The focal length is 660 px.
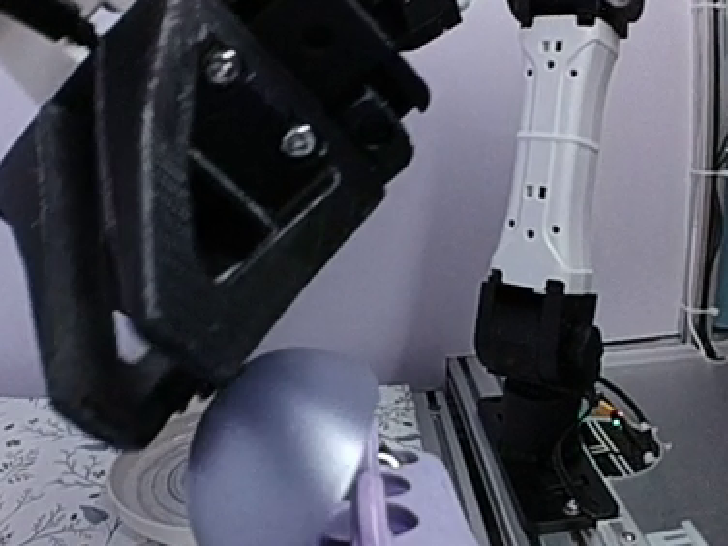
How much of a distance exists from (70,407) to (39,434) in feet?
1.930

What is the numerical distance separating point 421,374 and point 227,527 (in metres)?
0.661

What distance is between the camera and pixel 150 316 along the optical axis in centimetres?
7.8

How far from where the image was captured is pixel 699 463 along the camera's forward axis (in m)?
0.466

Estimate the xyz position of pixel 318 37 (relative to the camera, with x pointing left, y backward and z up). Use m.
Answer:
(0.010, -0.141, 0.053)

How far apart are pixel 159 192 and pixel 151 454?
481 mm

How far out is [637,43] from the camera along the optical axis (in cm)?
62.6

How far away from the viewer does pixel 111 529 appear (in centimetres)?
43.9

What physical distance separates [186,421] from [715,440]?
0.457m

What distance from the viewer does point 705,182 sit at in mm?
652

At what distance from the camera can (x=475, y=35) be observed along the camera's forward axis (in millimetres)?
626

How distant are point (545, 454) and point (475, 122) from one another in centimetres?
34.1

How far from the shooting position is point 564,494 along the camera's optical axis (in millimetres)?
437

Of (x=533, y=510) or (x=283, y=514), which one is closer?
(x=283, y=514)

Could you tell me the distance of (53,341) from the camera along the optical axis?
0.282 feet

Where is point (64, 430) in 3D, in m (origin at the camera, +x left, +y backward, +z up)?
(0.293, -0.588, -0.153)

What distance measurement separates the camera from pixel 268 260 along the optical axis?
4.31 inches

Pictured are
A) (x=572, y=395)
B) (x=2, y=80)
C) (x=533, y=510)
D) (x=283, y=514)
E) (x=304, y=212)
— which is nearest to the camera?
(x=283, y=514)

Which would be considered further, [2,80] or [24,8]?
[2,80]

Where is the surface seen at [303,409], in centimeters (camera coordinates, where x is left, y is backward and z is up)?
(0.8, -8.2, -1.7)

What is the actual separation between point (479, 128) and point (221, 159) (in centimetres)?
56.4

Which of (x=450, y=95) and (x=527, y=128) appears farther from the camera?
(x=450, y=95)

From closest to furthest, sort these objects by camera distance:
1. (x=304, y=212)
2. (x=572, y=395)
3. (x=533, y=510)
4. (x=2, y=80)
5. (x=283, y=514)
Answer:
(x=283, y=514), (x=304, y=212), (x=533, y=510), (x=572, y=395), (x=2, y=80)
